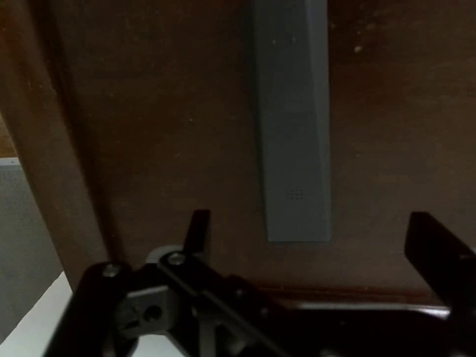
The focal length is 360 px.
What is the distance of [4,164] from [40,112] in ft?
3.749

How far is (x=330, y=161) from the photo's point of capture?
0.243m

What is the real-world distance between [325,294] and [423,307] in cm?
7.3

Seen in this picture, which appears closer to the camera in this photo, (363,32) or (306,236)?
(363,32)

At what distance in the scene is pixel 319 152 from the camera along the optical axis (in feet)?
0.703

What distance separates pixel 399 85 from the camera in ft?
0.696

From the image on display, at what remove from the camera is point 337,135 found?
23.3 cm

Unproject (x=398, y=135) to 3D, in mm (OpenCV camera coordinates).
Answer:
(100, -27, 226)

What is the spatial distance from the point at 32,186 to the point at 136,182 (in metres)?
0.070

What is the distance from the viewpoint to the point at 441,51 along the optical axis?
0.200 m

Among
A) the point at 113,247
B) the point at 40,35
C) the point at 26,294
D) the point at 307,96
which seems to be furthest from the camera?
the point at 26,294

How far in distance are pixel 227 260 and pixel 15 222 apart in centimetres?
127.3

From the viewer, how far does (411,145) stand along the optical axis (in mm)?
228

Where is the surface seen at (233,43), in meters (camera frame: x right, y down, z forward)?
(-0.002, -0.080, 0.217)

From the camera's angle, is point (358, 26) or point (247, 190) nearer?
point (358, 26)

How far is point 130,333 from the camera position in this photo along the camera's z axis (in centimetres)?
11.1

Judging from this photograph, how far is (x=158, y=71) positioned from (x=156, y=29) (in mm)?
25

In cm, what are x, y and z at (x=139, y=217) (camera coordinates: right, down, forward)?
(-8.0, 3.1, 29.4)

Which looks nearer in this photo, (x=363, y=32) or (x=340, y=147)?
(x=363, y=32)

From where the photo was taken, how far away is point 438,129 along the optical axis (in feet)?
0.723

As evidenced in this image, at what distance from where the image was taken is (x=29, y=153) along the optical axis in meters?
0.246

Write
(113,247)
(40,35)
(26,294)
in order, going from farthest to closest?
1. (26,294)
2. (113,247)
3. (40,35)

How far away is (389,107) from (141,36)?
15.7cm
